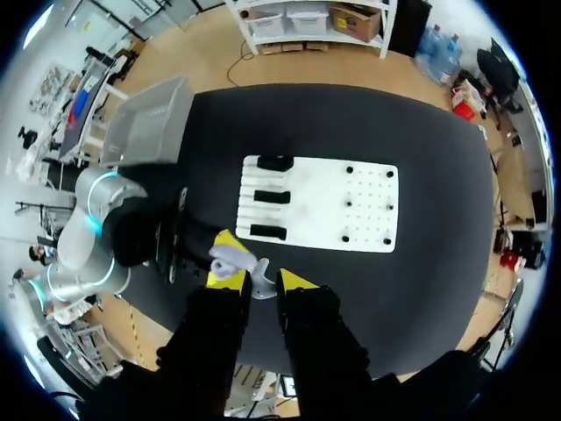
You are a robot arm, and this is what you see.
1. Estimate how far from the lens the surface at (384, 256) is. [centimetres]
~28.1 centimetres
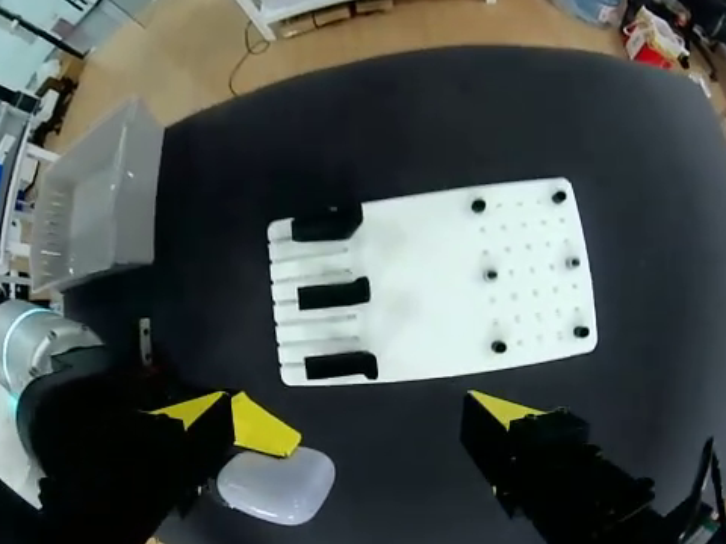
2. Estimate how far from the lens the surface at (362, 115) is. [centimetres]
~30.7 centimetres
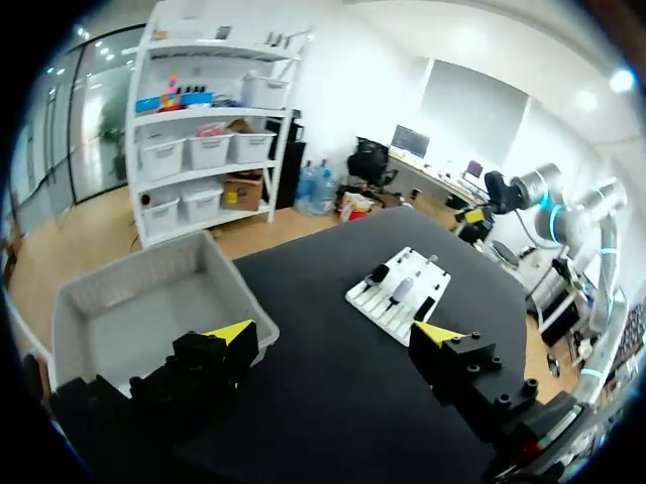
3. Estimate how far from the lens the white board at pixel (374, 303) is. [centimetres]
~39.4 centimetres
